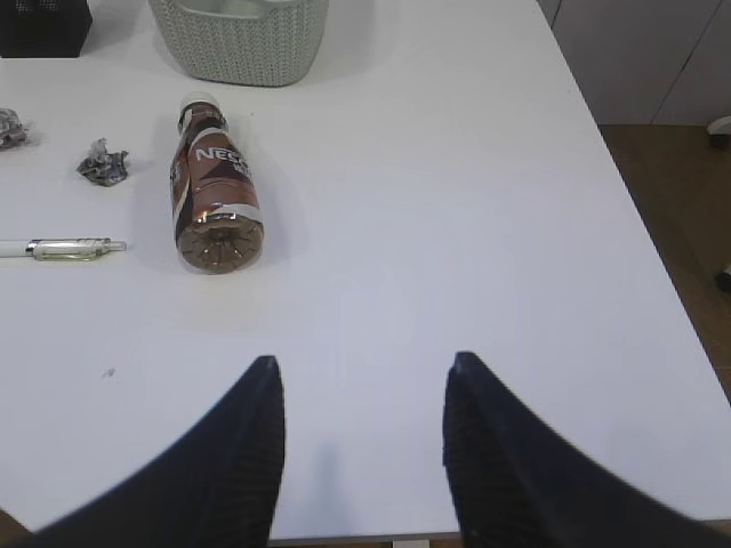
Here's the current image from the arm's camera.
Give an estimate of the distance between the point at (81, 504) and the point at (82, 456). [centimetres]
=> 2.6 cm
Who's closer to the camera, the point at (81, 504) or the point at (185, 174)?
=> The point at (81, 504)
Distance, the point at (185, 174) to the point at (553, 279) (centimetres)?
=> 27.3 cm
Need depth of the point at (312, 522) from the camera. [centimetres]
=> 30.4 cm
Find the real distance, not the image one, between the point at (250, 89) and the point at (312, 522). [centimetres]
=> 38.7 cm
camera distance: the point at (553, 279) less than the point at (399, 143)? Write 1 for yes and 0 for no.
=> 1
